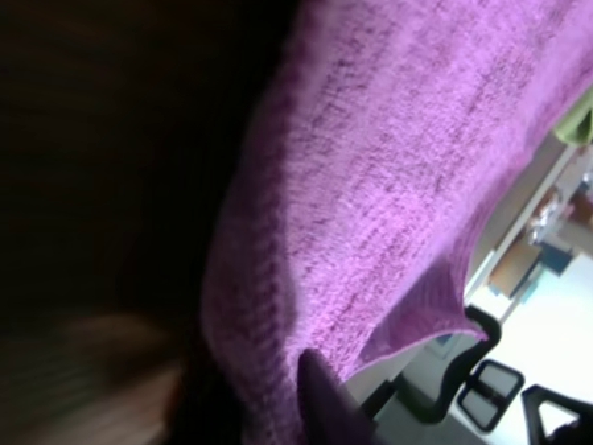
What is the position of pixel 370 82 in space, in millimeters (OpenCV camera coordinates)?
(17, -32, 99)

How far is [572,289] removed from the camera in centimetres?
274.6

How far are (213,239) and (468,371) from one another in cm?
204.4

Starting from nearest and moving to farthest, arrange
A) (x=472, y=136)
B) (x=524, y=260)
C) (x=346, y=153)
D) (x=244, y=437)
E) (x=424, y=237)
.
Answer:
(x=244, y=437) → (x=346, y=153) → (x=472, y=136) → (x=424, y=237) → (x=524, y=260)

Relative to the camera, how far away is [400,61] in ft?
0.34

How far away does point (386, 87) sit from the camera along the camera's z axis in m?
0.11

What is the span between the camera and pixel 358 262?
0.503 feet

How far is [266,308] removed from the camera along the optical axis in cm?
8.2

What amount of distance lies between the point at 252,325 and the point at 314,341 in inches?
3.07

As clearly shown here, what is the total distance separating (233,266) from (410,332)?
18.7cm

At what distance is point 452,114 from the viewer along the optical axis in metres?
0.15

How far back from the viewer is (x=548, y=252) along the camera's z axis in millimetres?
1568

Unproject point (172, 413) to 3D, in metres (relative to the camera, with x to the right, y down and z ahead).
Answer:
(-0.032, 0.049, 0.109)

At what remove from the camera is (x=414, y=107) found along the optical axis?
0.403 feet

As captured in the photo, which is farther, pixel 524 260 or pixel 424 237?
pixel 524 260

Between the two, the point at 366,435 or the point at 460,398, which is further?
the point at 460,398

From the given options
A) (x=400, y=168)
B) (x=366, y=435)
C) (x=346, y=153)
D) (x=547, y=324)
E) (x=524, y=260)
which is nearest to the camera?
(x=366, y=435)

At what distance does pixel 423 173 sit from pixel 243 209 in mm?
92

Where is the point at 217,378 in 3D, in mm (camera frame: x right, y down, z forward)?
(-14, 27, 75)

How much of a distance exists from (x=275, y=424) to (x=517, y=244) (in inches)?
51.79

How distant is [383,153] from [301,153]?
3.8 cm

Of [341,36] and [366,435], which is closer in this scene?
[366,435]

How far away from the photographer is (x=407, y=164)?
5.51 inches
